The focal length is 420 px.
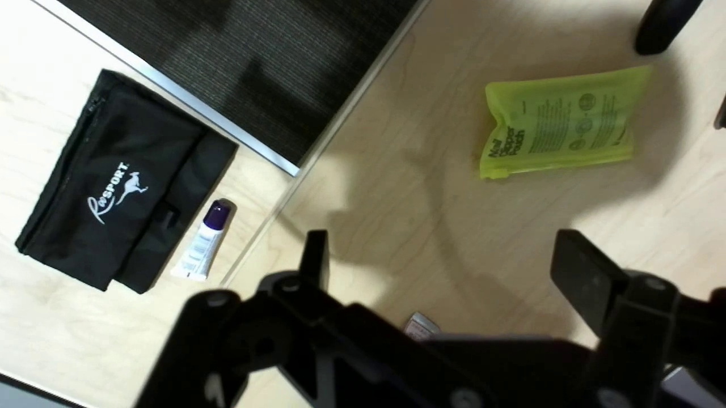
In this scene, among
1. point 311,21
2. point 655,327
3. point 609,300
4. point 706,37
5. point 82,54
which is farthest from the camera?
point 311,21

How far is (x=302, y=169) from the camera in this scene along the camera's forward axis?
0.27m

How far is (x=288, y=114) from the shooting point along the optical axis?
1.03 m

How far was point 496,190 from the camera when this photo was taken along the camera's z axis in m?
0.28

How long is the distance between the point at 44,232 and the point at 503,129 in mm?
345

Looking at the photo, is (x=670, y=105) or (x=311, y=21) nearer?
(x=670, y=105)

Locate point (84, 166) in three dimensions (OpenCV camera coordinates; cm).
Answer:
(-20.6, -2.8, 30.5)

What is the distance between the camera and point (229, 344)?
9.5cm

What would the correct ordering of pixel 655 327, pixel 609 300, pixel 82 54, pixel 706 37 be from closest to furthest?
pixel 655 327 < pixel 609 300 < pixel 706 37 < pixel 82 54

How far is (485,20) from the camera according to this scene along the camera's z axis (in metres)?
0.24

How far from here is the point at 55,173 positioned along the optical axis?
307 millimetres

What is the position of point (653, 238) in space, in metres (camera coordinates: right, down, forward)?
(0.212, 0.025, 0.306)

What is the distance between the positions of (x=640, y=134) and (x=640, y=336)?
0.757ft

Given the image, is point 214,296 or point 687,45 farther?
point 687,45

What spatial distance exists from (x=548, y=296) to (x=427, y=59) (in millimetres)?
204

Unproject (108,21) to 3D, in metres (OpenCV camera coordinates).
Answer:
(-0.562, -0.400, 0.909)

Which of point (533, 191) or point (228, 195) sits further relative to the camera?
point (228, 195)

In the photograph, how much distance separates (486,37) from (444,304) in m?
0.19

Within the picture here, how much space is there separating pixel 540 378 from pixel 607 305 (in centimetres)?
5.6

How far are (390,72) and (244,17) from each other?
2.682 ft

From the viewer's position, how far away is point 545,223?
295mm

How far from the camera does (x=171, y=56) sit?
949 millimetres

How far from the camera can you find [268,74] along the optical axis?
38.74 inches
